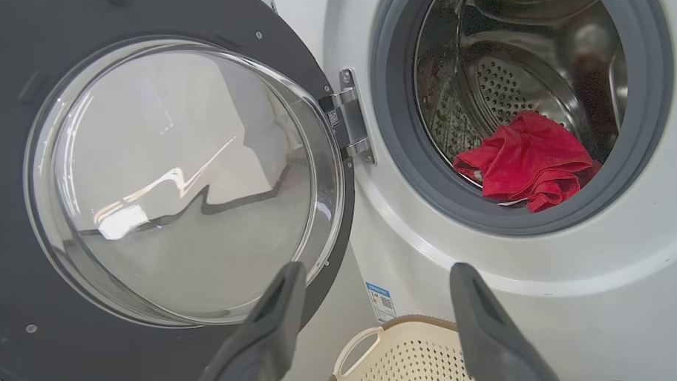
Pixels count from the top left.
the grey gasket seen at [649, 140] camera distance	263 millimetres
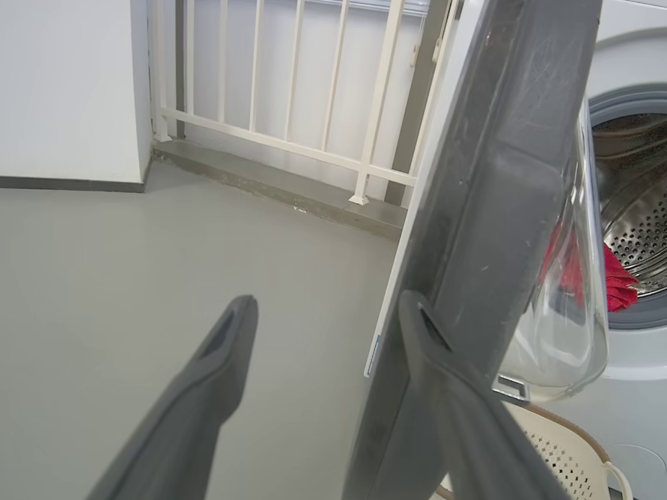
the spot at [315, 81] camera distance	1234 millimetres
